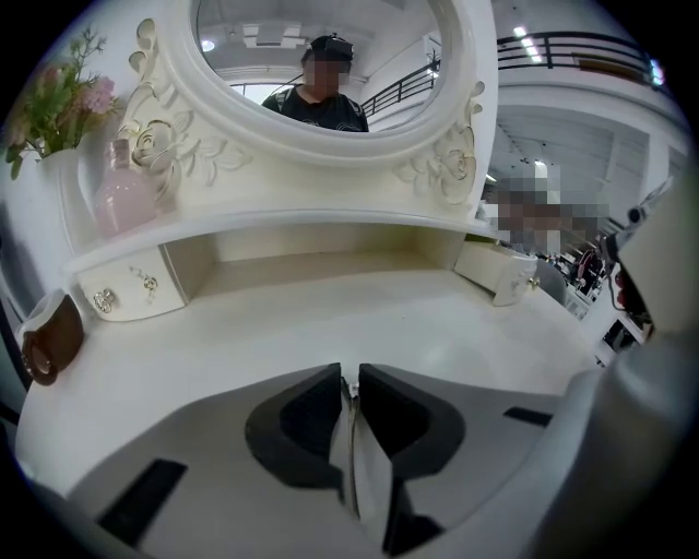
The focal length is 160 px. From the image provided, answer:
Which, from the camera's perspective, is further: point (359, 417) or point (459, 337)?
point (459, 337)

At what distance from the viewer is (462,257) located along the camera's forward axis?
10.08 inches

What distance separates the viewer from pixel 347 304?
18.0 centimetres

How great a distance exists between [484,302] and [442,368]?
158mm

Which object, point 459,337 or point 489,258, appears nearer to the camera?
point 459,337

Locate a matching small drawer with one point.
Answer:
(119, 289)

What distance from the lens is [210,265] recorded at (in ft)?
0.679

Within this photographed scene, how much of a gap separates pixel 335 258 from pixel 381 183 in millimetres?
149

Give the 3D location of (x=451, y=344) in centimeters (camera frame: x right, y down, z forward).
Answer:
(10.3, 6.3, 14.2)

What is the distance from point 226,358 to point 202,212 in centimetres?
20.1

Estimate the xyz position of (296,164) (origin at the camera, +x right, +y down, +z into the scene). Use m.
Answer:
(-0.071, -0.162, 0.193)

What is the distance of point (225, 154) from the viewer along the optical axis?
0.153m

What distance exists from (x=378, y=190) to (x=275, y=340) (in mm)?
265

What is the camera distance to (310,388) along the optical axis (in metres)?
0.067

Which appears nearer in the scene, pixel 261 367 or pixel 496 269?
pixel 261 367

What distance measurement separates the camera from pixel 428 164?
254 millimetres

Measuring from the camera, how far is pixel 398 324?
0.160 meters

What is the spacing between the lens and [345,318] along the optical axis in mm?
161
